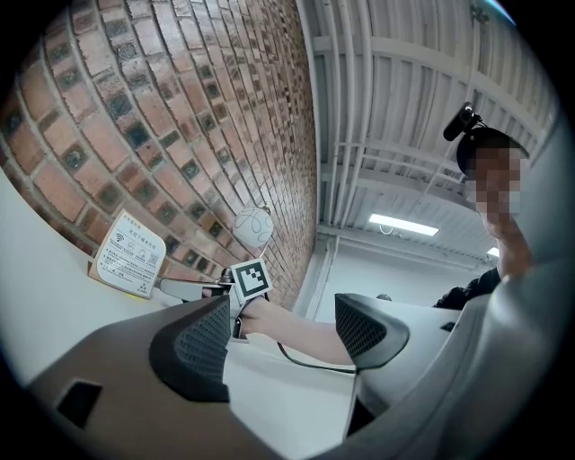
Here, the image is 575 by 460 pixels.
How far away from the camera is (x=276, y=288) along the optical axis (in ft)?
3.95

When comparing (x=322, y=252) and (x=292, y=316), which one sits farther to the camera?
(x=322, y=252)

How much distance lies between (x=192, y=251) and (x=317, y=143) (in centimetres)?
162.6

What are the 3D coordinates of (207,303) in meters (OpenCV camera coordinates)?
(-0.045, 0.045, 0.066)

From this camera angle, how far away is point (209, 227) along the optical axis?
40.6 cm

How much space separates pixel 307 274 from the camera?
3058 millimetres

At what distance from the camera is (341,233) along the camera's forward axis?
9.075 ft

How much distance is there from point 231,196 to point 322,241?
322.4 cm

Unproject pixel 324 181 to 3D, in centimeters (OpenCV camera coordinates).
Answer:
(70.4, -78.5, 228.5)

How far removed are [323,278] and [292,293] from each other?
3.174 feet

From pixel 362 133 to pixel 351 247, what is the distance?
8.468ft

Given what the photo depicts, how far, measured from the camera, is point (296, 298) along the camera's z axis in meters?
2.59

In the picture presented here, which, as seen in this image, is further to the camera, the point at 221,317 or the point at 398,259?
the point at 398,259

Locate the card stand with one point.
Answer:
[128, 256]

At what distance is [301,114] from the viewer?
2.793 feet

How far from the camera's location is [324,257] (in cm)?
308.3

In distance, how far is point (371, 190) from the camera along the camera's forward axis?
2.17 meters
